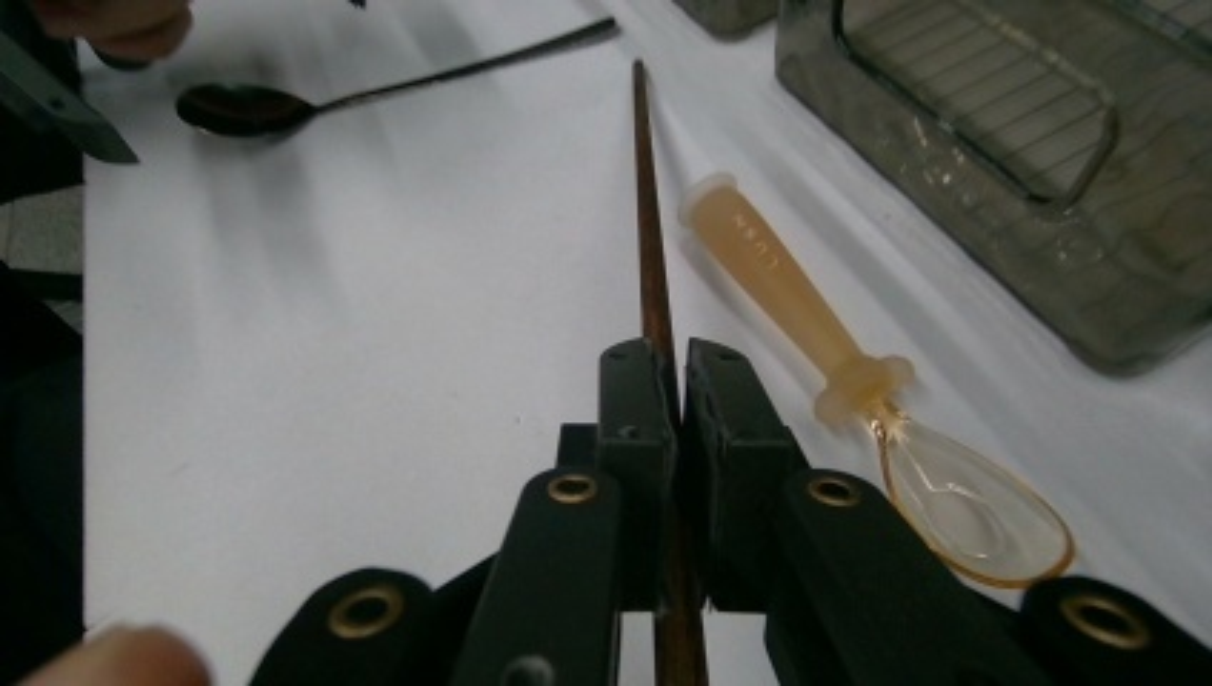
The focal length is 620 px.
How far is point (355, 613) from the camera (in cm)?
5.8
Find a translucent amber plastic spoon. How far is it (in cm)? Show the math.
Location: (987, 521)
Opposite edges: (829, 425), (899, 357)
Span in pixels = sqrt((899 - 829)**2 + (425 - 357)**2) = 98 px
True span ~ 2.4 cm
Distance from the camera = focal length * true span / span in pixels = 620 * 2.4 / 98 = 15.2 cm
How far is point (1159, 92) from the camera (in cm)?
10.9
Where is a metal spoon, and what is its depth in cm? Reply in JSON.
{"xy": [238, 110], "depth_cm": 25.6}
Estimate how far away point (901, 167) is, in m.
0.180
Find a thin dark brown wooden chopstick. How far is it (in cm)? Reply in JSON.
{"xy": [676, 618], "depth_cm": 8.0}
